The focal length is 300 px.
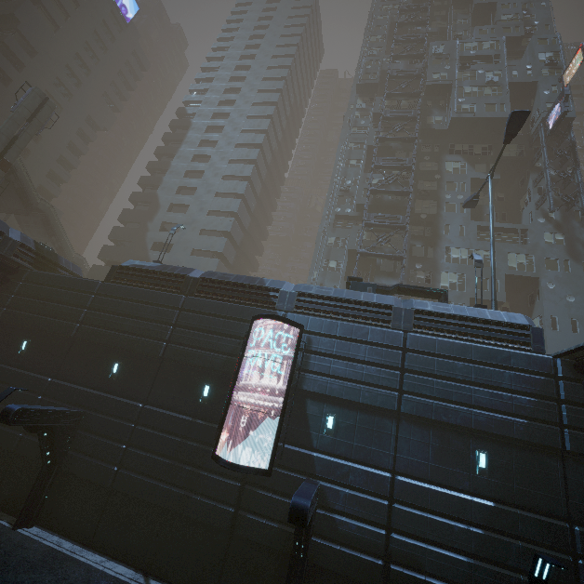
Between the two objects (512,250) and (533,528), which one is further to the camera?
(512,250)

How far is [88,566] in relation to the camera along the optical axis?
11.7m

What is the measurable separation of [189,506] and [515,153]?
147 feet

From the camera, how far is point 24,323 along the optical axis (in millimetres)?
18095

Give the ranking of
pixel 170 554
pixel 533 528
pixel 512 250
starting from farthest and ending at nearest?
pixel 512 250 → pixel 170 554 → pixel 533 528

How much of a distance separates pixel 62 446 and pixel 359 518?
1382 cm

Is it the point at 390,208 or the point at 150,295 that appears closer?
the point at 150,295

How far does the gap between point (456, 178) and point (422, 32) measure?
3017cm

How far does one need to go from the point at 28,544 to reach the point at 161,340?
937cm

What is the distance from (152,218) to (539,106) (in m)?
47.9

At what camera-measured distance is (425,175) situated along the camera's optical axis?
115ft

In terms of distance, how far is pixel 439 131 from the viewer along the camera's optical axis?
36.1m

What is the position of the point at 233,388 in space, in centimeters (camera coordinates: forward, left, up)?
(1394, 274, -450)

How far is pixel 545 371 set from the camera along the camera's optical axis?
1255 cm

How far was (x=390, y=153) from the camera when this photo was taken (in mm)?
37014

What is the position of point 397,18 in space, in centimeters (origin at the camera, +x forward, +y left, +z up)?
(4423, -1569, 4084)

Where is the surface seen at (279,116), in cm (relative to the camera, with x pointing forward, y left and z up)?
(4765, 207, 2819)

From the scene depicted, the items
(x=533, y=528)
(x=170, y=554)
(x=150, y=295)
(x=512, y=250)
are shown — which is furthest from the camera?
(x=512, y=250)

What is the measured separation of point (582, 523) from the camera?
426 inches

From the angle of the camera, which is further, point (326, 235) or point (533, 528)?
point (326, 235)

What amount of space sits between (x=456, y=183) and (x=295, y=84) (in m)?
35.2

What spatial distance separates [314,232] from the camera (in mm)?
73887

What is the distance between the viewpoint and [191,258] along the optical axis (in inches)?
1409
